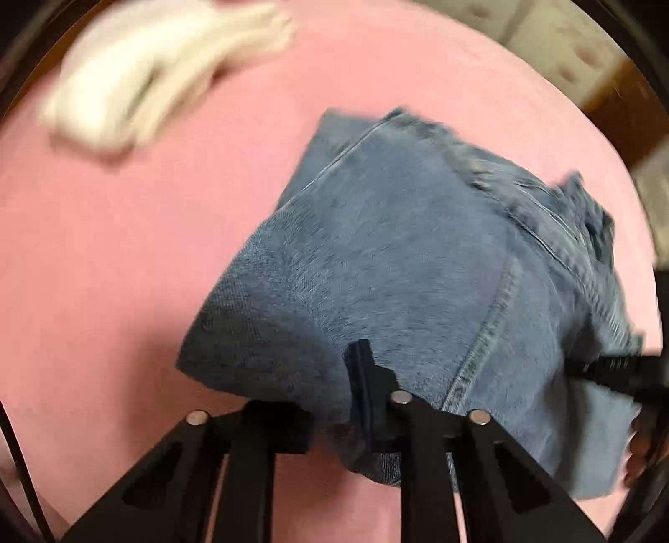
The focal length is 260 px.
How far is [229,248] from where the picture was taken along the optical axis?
16.0cm

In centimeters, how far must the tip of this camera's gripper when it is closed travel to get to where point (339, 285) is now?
4.0

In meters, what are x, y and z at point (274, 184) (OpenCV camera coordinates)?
(-0.043, -0.070, 0.174)

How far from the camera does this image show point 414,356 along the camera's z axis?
0.15 metres

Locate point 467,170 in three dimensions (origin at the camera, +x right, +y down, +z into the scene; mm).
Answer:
(118, -98, 190)

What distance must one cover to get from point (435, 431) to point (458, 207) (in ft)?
0.55

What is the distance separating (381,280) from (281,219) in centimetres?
7.4

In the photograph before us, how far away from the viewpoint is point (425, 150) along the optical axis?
0.19 meters

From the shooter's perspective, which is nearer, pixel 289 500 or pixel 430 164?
pixel 289 500

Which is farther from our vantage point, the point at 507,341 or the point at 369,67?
the point at 369,67

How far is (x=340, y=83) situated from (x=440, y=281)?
216 mm

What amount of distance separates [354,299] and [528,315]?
14.5 cm

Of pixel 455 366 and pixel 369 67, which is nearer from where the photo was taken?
pixel 455 366

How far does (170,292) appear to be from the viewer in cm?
14.9

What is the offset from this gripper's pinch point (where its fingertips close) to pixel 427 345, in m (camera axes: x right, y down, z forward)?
(0.059, 0.006, 0.021)

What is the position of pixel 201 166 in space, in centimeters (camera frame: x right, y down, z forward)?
(-10.5, -9.2, 17.1)

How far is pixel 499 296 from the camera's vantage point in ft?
0.54

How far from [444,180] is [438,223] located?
0.04 m

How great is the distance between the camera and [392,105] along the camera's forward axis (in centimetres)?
20.3

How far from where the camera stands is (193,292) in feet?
0.49

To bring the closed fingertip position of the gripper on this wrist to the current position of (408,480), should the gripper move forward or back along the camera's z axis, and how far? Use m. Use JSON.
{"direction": "back", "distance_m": 0.084}

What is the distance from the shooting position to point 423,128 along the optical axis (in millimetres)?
198

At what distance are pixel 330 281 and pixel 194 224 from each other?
0.10 metres

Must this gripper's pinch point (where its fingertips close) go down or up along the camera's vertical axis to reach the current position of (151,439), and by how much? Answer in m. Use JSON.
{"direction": "down", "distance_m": 0.080}

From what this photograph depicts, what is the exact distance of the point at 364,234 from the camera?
16.4 cm
